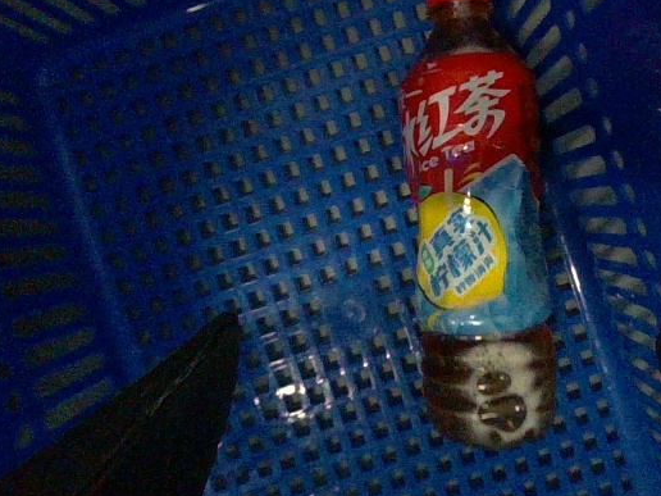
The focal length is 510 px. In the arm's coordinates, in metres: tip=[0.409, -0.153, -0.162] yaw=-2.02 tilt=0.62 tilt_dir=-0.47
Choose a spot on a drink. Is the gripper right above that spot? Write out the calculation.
Drink: pixel (477, 199)
Going straight down, the gripper lands at: (410, 294)
Offset right in the image ≈ 0.027 m
Offset up in the image ≈ 0.044 m
Image right, in the arm's axes = (cos(yaw), sin(yaw)) = (cos(-2.02), sin(-2.02)) = (-0.434, -0.901)
Image up, in the arm's axes = (-sin(yaw), cos(yaw)) = (0.901, -0.434)
Move = offset right × image right + offset up × image up = 0.027 × (-0.434, -0.901) + 0.044 × (0.901, -0.434) = (0.028, -0.043) m
Goal = tip + move = (0.409, -0.153) + (0.028, -0.043) = (0.437, -0.196) m
Distance to move = √(0.028² + (-0.043)²) = 0.051 m
Lined up (within 0.02 m)? 0.051 ≥ 0.02, so no
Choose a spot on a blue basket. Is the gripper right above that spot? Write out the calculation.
Blue basket: pixel (186, 135)
Going straight down, the gripper lands at: (410, 294)
Offset right in the image ≈ -0.123 m
Offset up in the image ≈ 0.083 m
Image right, in the arm's axes = (cos(yaw), sin(yaw)) = (cos(-2.02), sin(-2.02)) = (-0.434, -0.901)
Image up, in the arm's axes = (-sin(yaw), cos(yaw)) = (0.901, -0.434)
Move = offset right × image right + offset up × image up = -0.123 × (-0.434, -0.901) + 0.083 × (0.901, -0.434) = (0.128, 0.075) m
Goal = tip + move = (0.409, -0.153) + (0.128, 0.075) = (0.537, -0.078) m
Distance to move = √(0.128² + 0.075²) = 0.148 m
Lined up (within 0.02 m)? 0.148 ≥ 0.02, so no
